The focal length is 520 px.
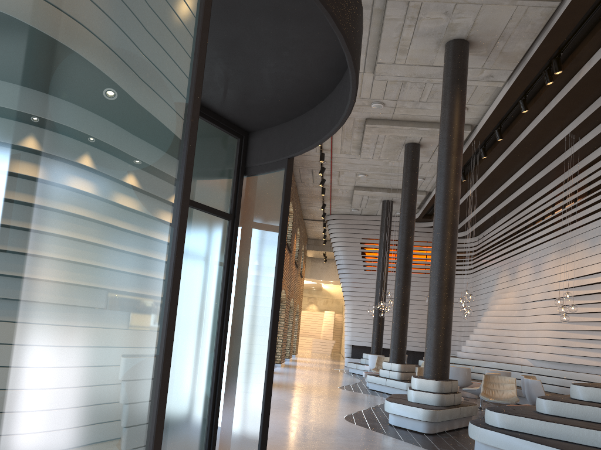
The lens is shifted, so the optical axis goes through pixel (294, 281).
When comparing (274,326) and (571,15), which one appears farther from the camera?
(571,15)

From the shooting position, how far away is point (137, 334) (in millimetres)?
1341

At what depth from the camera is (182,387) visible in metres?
3.55

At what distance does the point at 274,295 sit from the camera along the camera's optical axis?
11.8 ft

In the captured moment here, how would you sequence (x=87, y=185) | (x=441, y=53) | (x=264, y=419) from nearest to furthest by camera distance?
(x=87, y=185) < (x=264, y=419) < (x=441, y=53)

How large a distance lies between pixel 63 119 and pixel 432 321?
705 centimetres

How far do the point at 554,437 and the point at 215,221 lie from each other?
159 inches

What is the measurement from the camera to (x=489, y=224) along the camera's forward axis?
685 inches

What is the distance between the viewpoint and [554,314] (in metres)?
11.8

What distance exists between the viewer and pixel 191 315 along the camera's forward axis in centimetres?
360

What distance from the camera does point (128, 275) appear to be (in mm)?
1329

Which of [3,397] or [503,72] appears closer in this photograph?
[3,397]

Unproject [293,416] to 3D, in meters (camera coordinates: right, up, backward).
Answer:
(-0.02, -1.96, -7.44)

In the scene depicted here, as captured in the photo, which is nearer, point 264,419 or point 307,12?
point 307,12

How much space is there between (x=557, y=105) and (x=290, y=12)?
8.72m

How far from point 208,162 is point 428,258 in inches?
689

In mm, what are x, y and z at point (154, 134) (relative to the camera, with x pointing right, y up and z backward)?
(-375, 391, -1381)

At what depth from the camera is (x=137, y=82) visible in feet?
4.45

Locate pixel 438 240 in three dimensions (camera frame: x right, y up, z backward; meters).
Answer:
(2.18, 0.61, -7.84)

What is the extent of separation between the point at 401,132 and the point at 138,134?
11390mm

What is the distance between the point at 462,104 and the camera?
8.02m

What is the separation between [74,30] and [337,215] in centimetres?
2006

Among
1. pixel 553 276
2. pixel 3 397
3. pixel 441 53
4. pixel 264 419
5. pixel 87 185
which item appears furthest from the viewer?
pixel 553 276
